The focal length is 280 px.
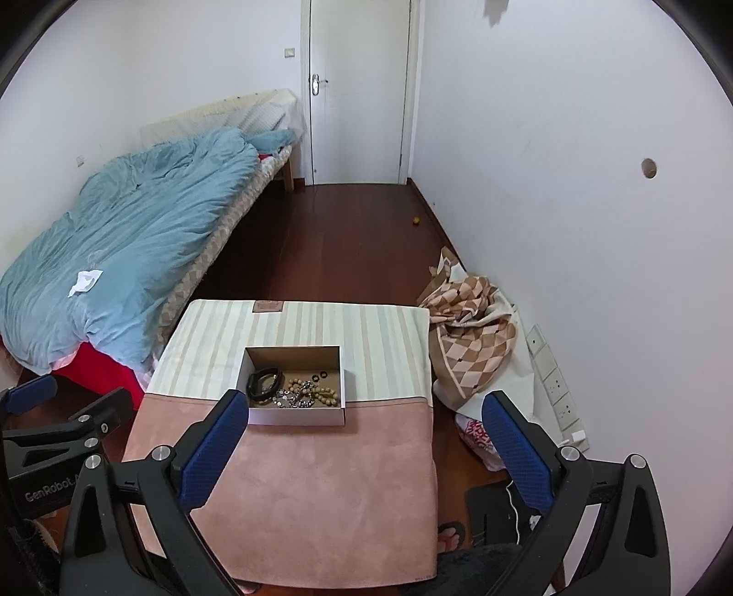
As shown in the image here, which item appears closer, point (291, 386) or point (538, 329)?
point (291, 386)

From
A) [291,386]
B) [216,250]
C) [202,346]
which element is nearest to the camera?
[291,386]

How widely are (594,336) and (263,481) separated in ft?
2.57

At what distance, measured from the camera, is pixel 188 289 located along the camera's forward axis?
0.73 m

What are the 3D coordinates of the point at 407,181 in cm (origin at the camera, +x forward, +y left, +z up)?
(241.1, -38.9, 120.3)

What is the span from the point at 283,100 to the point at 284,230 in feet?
3.67

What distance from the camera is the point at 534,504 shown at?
0.06 m

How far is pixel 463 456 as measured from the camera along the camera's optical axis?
0.80m

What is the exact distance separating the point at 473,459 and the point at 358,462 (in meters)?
0.58

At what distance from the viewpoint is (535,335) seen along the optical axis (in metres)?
0.80

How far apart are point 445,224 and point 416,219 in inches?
11.43

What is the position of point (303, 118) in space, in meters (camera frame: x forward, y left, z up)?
(1.889, 0.505, 1.578)

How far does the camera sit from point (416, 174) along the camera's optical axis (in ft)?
7.12

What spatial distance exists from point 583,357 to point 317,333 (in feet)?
2.23

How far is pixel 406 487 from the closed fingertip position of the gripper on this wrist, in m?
0.34

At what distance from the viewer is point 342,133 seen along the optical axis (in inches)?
80.58

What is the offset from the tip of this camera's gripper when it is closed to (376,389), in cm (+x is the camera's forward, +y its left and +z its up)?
(37.2, -1.9, -10.4)

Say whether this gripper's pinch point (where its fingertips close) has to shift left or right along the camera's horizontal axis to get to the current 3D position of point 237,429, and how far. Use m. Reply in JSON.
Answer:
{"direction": "left", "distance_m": 0.051}

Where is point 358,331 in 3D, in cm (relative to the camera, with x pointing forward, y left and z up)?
(59.7, 1.4, -4.2)

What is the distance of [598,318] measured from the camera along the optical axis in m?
0.53

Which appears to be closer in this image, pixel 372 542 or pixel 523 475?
pixel 523 475

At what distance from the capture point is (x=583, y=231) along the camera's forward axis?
55.1 centimetres

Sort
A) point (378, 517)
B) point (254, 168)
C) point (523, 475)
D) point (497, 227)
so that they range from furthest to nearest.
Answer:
point (254, 168) → point (497, 227) → point (378, 517) → point (523, 475)

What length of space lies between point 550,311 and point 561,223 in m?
0.26

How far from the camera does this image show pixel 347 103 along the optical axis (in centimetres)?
185.4

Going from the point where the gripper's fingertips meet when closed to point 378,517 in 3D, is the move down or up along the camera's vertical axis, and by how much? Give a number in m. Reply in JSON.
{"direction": "down", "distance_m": 0.269}

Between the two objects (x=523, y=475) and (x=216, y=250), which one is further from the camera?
(x=216, y=250)
